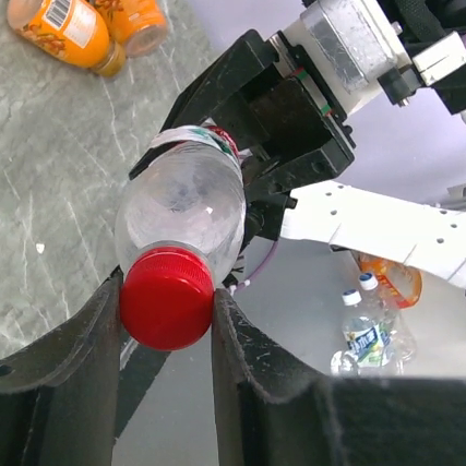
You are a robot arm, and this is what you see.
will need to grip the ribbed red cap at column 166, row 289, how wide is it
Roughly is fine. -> The real-world width of the ribbed red cap at column 166, row 289 is close to 3cm.
